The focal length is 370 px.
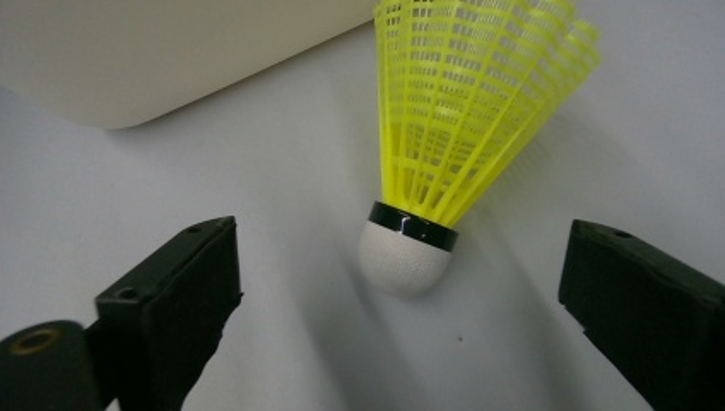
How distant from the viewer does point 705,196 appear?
0.12 m

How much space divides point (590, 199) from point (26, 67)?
0.602 ft

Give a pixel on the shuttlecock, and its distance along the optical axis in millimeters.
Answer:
[445, 139], 97 millimeters

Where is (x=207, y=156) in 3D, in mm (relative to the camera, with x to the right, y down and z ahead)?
(-62, -20, 149)

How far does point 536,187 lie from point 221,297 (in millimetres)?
104

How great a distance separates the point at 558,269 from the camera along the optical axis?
0.12m

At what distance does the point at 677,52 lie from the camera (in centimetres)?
13.8

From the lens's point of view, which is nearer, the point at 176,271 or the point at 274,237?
the point at 176,271

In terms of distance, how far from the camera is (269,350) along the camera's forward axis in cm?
11.9

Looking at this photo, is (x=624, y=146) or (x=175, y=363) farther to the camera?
(x=624, y=146)

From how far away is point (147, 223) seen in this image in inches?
5.58

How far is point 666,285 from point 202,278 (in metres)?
0.08

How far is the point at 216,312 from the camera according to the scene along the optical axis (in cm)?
7.7

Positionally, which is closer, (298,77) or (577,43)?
(577,43)

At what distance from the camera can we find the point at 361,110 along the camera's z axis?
5.79 inches

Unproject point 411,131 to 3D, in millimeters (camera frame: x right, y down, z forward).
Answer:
(13, -20, 99)

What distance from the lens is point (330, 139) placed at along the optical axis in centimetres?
14.4

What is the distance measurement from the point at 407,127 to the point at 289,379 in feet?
0.28
